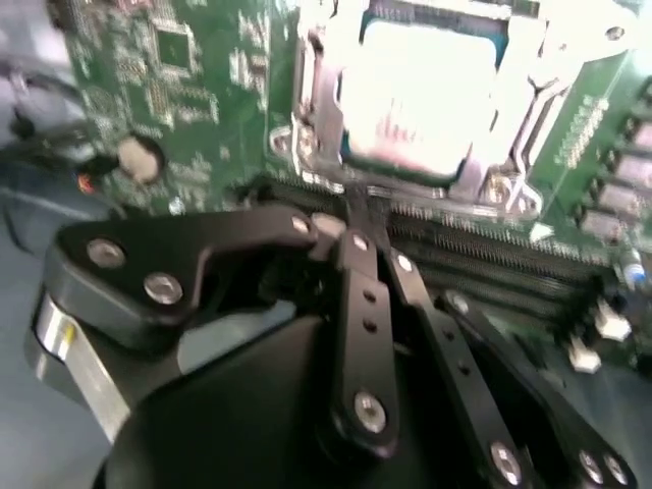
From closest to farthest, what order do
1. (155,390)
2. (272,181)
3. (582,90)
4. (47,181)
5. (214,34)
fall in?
1. (155,390)
2. (582,90)
3. (214,34)
4. (272,181)
5. (47,181)

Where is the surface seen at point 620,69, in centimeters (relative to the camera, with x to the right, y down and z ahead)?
(8.3, -4.9, 11.2)

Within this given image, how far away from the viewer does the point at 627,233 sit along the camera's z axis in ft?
0.45

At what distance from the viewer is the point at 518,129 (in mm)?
125

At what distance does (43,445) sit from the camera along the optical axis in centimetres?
12.8

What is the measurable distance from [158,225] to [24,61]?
174 mm

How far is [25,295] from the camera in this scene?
169 mm

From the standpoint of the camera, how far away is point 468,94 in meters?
0.12

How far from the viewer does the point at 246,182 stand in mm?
168

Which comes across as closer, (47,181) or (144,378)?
(144,378)

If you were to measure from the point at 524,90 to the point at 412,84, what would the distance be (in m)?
0.03

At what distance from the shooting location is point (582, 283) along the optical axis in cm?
15.2

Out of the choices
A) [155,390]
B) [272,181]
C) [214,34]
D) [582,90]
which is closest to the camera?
[155,390]

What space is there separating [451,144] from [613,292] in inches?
3.08

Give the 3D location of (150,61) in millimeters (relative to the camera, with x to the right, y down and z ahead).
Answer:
(-68, -70, 156)

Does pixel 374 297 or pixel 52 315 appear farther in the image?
pixel 374 297

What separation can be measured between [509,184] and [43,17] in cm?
20.6

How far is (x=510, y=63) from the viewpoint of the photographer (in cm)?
11.4

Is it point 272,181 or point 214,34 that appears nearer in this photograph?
point 214,34

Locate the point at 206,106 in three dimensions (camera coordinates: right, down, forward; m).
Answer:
(-0.047, -0.054, 0.160)

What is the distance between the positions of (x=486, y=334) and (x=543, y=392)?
0.066 feet

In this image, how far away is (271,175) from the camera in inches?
6.65

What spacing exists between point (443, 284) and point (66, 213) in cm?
19.3
